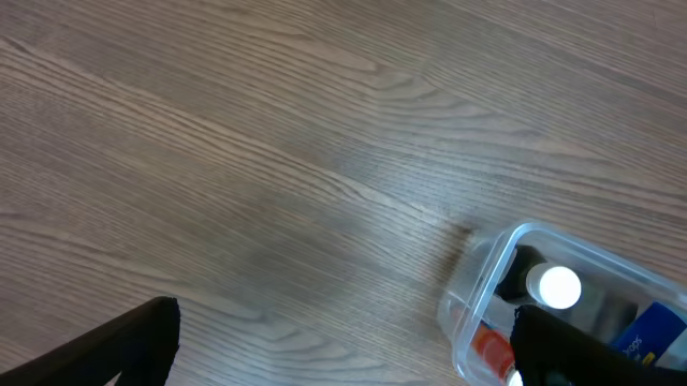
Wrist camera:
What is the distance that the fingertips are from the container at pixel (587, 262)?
14.5 inches
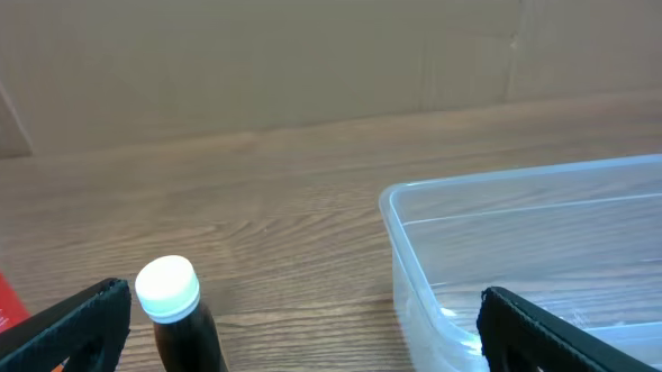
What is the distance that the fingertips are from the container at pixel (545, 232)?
10.5 inches
